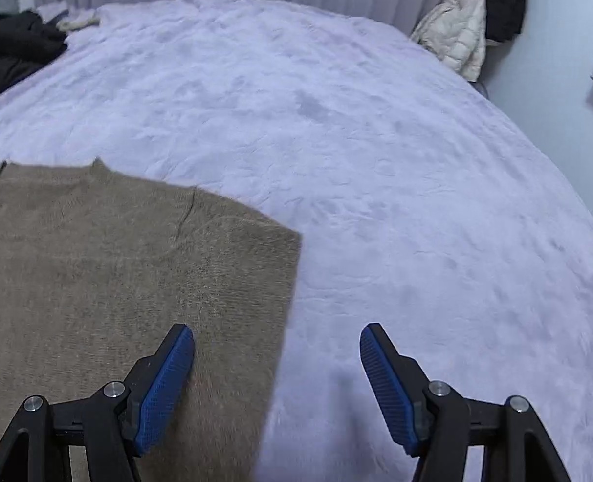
1. Guess how far the cream jacket at (453, 35) is from the lens. Measure in millimetres. Roughly is fine. Don't use digits.
One thousand one hundred thirty-four millimetres.
2. How far does the camera sit from the bed cover at (381, 138), in millimetres? Roughly is fine. Don't use digits.
Two hundred ninety-eight millimetres.
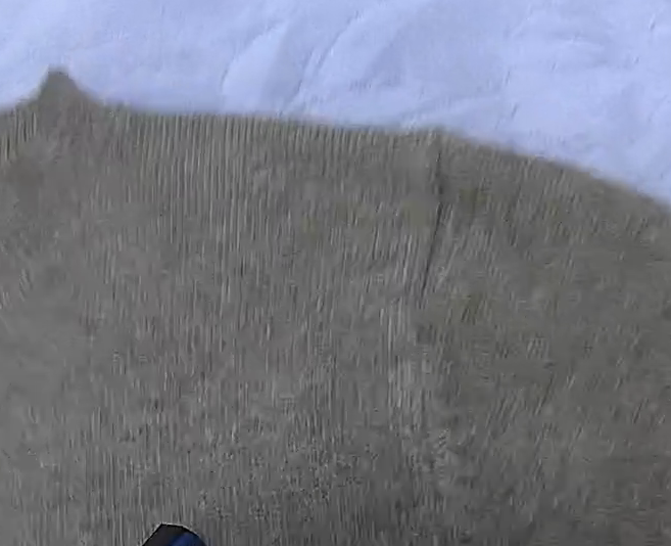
3. Guess how far the beige knit sweater at (357, 430) is from the lens. Measure in millimetres. Roughly is fine. Don't use digits.
One hundred millimetres.
4. How far does the camera sit from the spot at pixel (316, 451), in millimetres? Roughly is fine. Don't use digits.
One hundred one millimetres.
